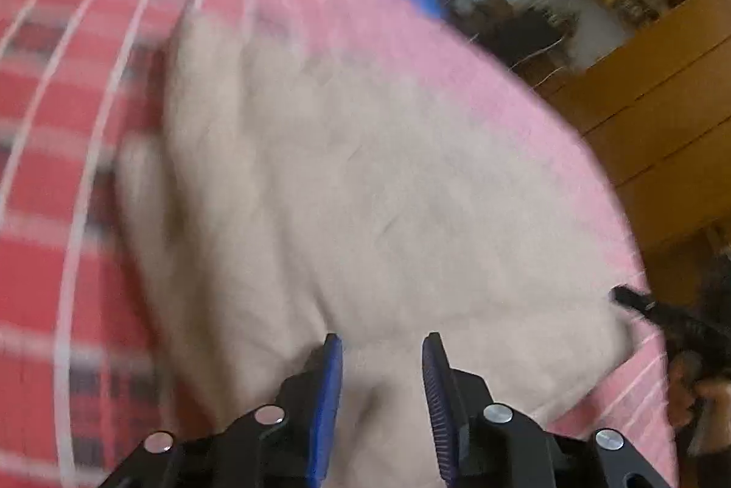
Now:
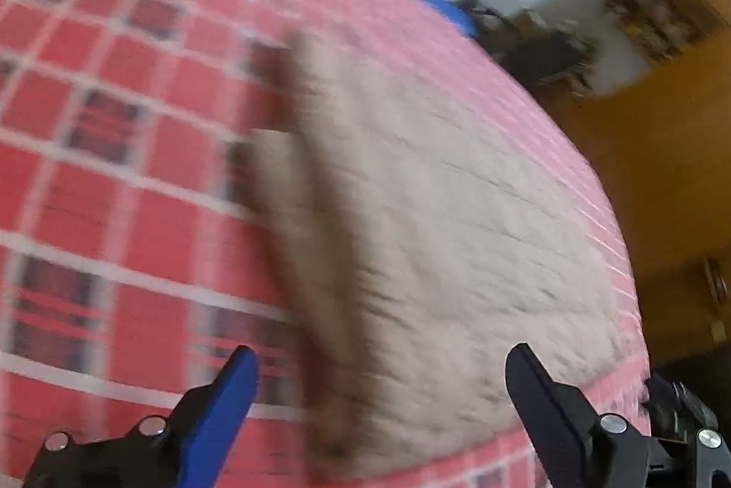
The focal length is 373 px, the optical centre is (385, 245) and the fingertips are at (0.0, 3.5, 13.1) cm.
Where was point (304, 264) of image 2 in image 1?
[169, 292]
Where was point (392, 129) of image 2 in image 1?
[290, 116]
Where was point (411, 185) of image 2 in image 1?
[310, 178]
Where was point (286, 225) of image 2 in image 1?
[143, 246]
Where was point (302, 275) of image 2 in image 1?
[169, 306]
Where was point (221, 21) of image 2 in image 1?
[105, 29]
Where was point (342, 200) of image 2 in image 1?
[200, 205]
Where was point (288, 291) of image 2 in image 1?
[158, 330]
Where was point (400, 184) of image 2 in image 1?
[292, 178]
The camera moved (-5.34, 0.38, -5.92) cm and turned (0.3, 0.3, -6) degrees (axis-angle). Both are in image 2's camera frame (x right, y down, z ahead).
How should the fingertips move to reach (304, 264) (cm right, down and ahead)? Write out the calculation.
Same point in image 1: (169, 292)
Lens distortion: too large to triangulate
Depth by eye ≈ 19.0 cm
Right of the camera = (x − centre x) × depth ÷ focal length = (304 − 385) × 19.0 ÷ 373 = -4.1 cm
Down from the camera = (y − centre y) × depth ÷ focal length = (264 − 245) × 19.0 ÷ 373 = 1.0 cm
Offset = (right, down, depth) − fingertips = (-4.1, 1.0, 19.0) − (0.0, 3.5, 13.1) = (-4.1, -2.5, 5.9) cm
Between the fingers? no
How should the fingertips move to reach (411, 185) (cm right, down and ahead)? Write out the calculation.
Same point in image 1: (310, 178)
Lens distortion: small
Corrected for the turn = (310, 178) rotated by (-0.3, -0.3, 6) degrees = (315, 172)
Disparity in x = 315 − 411 = -96 px
Pixels from centre = 315 − 385 = -70 px
Depth = (focal length × move right − pixels from centre × move ahead) ÷ disparity = (373 × (-5.34) − (-70) × (-5.92)) ÷ (-96) = (-1991.82 − 414.4) ÷ (-96) = -2406.22 ÷ (-96) = 25.1 cm
Right of the camera = (x − centre x) × depth ÷ focal length = (411 − 385) × 25.1 ÷ 373 = 1.7 cm
Down from the camera = (y − centre y) × depth ÷ focal length = (185 − 245) × 25.1 ÷ 373 = -4.0 cm
Offset = (right, down, depth) − fingertips = (1.7, -4.0, 25.1) − (0.0, 3.5, 13.1) = (1.7, -7.5, 12.0) cm
Between the fingers? no
